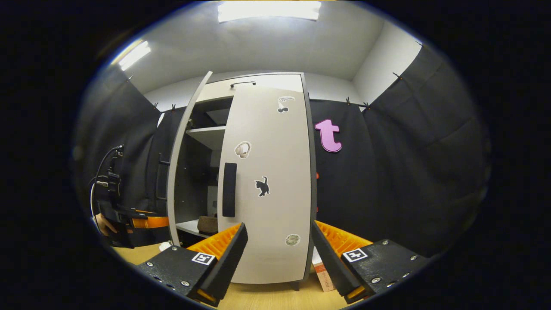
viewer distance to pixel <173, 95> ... 1571 mm
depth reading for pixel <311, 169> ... 394 mm
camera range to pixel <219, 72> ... 1734 mm
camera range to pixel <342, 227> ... 698 mm
